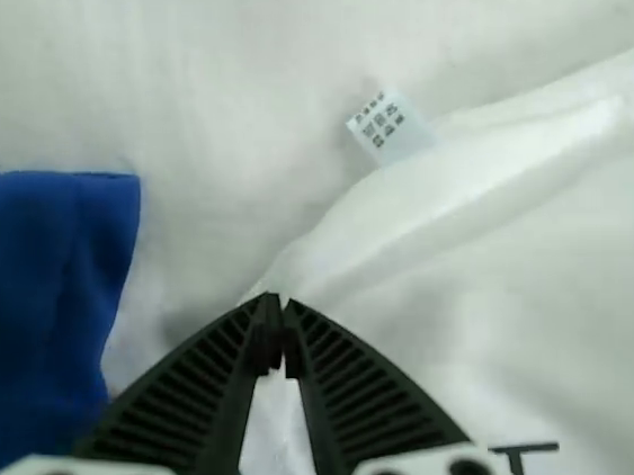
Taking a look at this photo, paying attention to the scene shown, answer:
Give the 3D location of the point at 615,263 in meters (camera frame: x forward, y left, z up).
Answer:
(0.134, -0.077, -0.007)

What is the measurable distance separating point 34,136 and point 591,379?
0.527 ft

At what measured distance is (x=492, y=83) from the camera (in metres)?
0.117

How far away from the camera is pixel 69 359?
0.117 m

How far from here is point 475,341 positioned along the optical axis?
0.138m

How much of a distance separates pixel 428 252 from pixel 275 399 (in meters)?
0.061

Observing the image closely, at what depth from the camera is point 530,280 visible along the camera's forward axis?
0.134 m

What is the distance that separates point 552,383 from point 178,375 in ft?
0.344

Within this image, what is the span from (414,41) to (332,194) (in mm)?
39

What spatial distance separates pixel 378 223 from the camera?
0.407ft

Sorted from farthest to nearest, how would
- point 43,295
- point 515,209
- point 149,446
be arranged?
point 515,209
point 43,295
point 149,446

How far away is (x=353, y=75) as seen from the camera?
11.6 centimetres

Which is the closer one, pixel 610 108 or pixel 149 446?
pixel 149 446

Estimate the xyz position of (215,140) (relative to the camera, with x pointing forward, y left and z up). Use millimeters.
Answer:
(121, 24, 23)

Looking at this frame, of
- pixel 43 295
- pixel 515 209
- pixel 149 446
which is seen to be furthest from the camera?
pixel 515 209

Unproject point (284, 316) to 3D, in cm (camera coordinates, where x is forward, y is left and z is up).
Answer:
(12.3, 0.8, -1.9)

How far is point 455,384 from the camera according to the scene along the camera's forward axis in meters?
0.142

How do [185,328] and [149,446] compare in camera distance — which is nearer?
[149,446]

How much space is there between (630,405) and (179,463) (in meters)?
0.132

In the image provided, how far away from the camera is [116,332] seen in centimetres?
14.0

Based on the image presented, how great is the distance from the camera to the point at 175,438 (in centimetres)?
8.4

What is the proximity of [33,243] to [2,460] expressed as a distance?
4.7 centimetres

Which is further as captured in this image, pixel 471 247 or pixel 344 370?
pixel 471 247
